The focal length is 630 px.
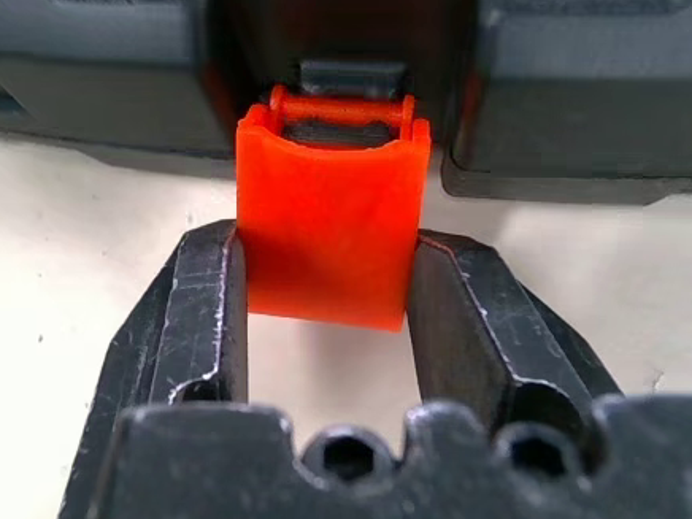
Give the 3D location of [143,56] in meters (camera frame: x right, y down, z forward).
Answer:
(-0.028, -0.028, 0.084)

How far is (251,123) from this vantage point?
3.42 inches

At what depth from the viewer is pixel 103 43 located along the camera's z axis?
8.3 cm

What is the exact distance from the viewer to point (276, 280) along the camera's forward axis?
0.324 ft

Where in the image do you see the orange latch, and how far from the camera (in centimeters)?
(330, 219), 9.1 centimeters

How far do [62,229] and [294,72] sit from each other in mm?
71

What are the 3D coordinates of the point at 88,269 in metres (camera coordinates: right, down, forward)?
(-0.056, 0.002, 0.132)

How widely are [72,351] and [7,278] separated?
24 millimetres

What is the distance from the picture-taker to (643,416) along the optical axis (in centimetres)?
5.5

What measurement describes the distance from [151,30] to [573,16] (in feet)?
0.17

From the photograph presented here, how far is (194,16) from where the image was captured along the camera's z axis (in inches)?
3.16

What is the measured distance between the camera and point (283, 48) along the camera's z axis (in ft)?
0.31

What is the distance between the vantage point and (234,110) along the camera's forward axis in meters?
0.10

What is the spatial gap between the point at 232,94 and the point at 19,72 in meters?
0.03

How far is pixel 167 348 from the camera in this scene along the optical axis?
6.4cm

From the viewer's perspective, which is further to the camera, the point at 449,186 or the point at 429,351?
the point at 449,186

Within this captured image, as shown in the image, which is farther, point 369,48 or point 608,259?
point 608,259

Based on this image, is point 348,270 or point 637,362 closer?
point 348,270
